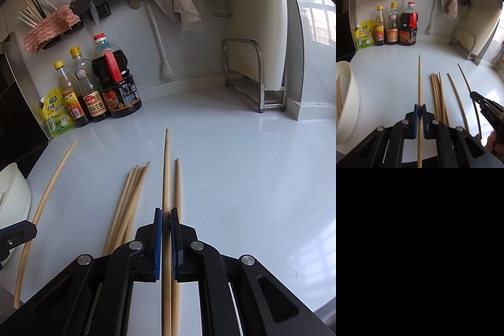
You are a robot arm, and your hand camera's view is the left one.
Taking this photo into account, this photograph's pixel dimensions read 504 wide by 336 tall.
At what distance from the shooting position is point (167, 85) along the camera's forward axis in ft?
1.552

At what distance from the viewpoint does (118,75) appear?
0.357 meters

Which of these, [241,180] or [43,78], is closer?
[241,180]

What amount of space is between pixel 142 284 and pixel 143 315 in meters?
0.036

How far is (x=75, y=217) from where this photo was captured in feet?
0.715

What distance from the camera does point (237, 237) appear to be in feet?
0.500

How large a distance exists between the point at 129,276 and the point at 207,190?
6.51 inches

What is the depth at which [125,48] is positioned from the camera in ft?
1.269

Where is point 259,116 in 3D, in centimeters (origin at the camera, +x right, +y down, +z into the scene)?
(20.0, -11.6, 30.6)

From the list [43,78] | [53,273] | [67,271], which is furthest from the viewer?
[43,78]

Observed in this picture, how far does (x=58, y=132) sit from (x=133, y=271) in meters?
0.630

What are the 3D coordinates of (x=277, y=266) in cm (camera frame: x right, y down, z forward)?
(11.4, 9.9, 11.5)

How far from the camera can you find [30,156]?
0.484 meters

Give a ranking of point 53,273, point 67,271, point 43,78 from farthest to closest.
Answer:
point 43,78
point 53,273
point 67,271

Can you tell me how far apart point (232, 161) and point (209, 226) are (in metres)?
0.109

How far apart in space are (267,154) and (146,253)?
239 mm

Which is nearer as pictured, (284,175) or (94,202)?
(284,175)

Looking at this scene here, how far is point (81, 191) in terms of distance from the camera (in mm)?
258

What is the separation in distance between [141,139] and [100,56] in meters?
0.266

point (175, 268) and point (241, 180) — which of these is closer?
point (175, 268)

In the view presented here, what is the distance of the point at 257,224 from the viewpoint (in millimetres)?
156

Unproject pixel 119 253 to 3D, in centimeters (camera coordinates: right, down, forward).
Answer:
(-2.3, 4.0, 6.6)

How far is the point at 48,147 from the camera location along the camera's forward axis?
46.5 centimetres
